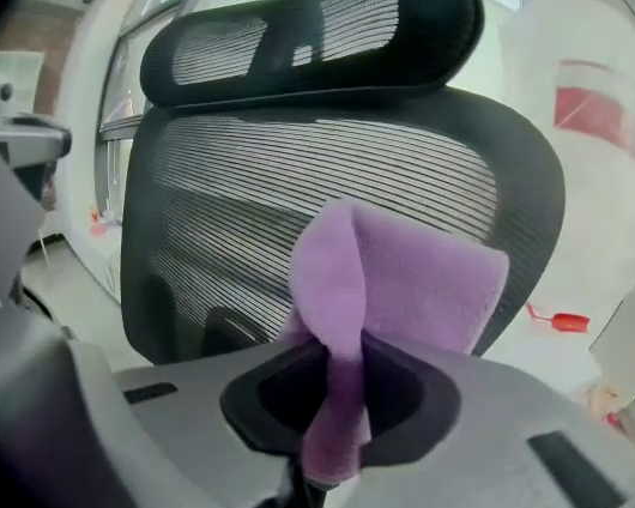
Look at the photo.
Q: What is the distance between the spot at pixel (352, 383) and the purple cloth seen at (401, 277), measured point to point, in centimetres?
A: 7.1
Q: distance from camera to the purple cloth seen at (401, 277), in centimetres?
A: 9.8
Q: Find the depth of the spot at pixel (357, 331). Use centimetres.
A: 9.5
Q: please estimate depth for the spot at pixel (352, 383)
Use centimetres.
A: 9.4
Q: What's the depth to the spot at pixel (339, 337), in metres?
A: 0.095
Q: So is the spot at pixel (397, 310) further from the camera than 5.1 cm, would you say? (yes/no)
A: Yes
